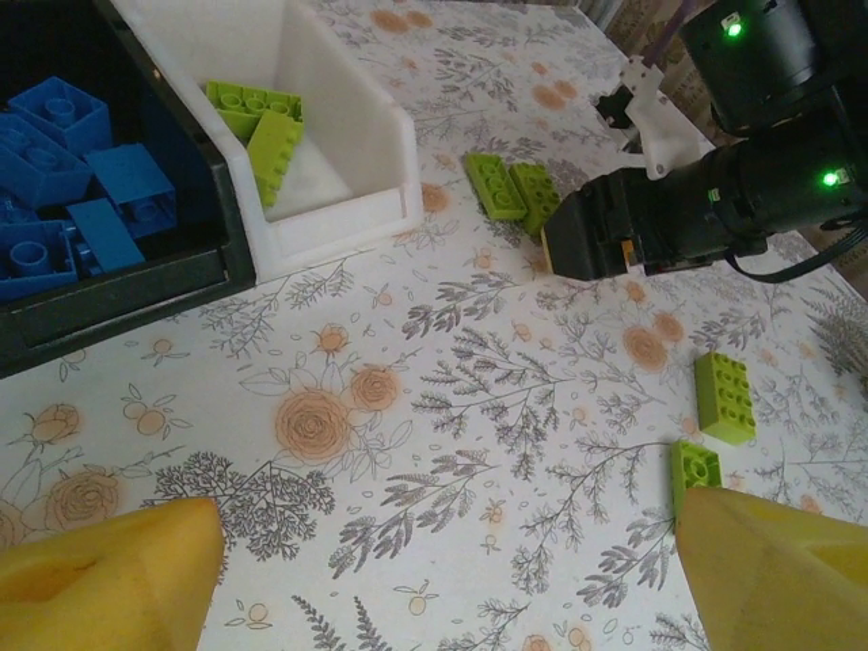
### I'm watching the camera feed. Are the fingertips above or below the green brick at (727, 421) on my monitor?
Below

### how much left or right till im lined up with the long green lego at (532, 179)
Right 2.9 in

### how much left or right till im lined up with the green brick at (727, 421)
Right 7.9 in

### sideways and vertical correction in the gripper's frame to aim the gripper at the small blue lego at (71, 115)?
Left 7.9 in and up 2.0 in

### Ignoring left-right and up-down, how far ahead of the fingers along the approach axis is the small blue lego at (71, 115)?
Approx. 9.2 in

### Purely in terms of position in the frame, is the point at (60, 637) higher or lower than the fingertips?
Lower

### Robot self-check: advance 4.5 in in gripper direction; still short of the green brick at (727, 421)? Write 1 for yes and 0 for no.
1

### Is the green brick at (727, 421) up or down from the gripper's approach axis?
Down

